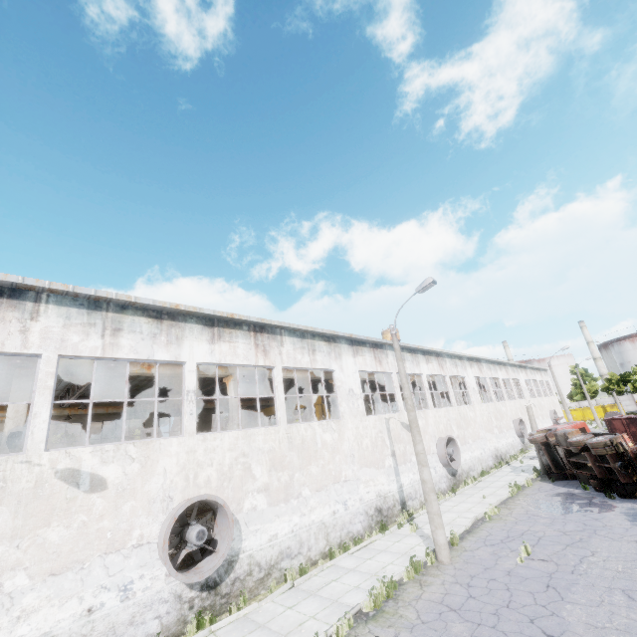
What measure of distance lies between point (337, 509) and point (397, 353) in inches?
297

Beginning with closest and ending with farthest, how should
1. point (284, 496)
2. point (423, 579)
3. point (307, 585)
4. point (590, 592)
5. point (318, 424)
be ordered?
1. point (590, 592)
2. point (423, 579)
3. point (307, 585)
4. point (284, 496)
5. point (318, 424)

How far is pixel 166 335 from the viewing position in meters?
11.6

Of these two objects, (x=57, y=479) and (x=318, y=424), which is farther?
(x=318, y=424)

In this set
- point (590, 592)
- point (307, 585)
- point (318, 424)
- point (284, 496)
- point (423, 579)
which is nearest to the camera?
point (590, 592)

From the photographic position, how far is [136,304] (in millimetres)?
11039

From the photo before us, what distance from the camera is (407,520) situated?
1631cm

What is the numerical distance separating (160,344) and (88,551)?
6.01 m

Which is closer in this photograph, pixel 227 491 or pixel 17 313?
pixel 17 313

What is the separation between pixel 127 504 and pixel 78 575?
1.72m

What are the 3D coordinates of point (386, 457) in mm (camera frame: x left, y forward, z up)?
(-3840, 17938, -7820)

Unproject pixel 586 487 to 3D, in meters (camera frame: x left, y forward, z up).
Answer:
(-14.66, 17.41, -9.22)

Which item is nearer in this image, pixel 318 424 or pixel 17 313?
pixel 17 313

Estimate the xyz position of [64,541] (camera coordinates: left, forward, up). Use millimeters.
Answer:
(6456, 8086, -5673)

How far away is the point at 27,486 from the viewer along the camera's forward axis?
26.1 feet

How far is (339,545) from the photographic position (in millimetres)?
13797

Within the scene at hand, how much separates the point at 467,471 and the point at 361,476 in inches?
486

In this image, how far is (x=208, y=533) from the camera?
10.6m

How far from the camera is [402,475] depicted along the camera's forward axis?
18.4m

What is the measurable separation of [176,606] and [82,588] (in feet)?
8.79

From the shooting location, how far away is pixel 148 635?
8.60m

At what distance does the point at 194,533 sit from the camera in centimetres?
955

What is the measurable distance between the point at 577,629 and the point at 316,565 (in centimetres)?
854
